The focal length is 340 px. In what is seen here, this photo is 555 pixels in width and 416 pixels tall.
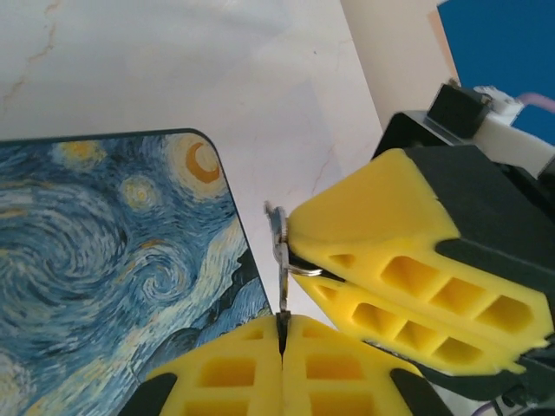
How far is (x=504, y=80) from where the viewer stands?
507 millimetres

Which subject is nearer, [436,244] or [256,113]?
[436,244]

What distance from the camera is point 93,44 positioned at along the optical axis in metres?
0.21

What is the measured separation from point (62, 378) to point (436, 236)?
0.11 m

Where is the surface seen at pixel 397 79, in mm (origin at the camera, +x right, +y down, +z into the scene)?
(207, -221, 589)

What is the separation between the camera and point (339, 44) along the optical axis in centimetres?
52.2

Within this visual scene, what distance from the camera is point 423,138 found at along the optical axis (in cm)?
15.7

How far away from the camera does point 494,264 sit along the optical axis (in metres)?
0.07

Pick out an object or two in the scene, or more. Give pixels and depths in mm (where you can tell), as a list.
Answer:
- small silvery ring (306,272)
- tin (104,259): 119 mm

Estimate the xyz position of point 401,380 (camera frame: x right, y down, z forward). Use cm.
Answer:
(2.2, 3.1, 6.0)

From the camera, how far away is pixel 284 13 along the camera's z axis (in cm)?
41.4

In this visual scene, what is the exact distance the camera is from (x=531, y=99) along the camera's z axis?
19.46 inches

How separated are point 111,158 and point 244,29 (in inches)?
10.58

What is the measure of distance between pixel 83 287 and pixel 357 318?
88mm

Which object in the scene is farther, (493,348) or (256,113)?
(256,113)

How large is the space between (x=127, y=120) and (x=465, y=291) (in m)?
0.21

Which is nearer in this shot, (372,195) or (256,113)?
(372,195)

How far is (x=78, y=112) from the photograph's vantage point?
0.20 meters
